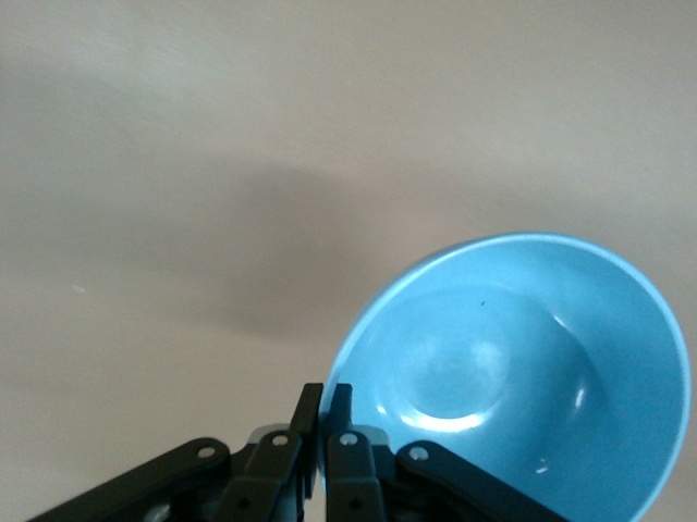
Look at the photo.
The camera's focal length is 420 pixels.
How far off is the bowl at column 523, row 371 from whoever took this picture (cm)?
Answer:
around 19.9 cm
please estimate depth for the point at column 240, row 375
Report lengths in cm.
Answer:
around 35.8 cm
Which sits further from the lens, the point at column 339, row 181 or the point at column 398, row 338?
Answer:
the point at column 339, row 181
From the bowl at column 523, row 371, how far is the point at column 428, row 151 (cm)?
Answer:
around 17.2 cm
From where this photo was taken, how far away is the point at column 214, row 195 (cm)?
Answer:
around 31.3 cm
Need depth of the point at column 428, row 151 from the camera. Report lengths in cm.
Answer:
around 30.6 cm
Depth of the point at column 184, row 348 from the viewer (cm)?
Answer:
around 35.0 cm
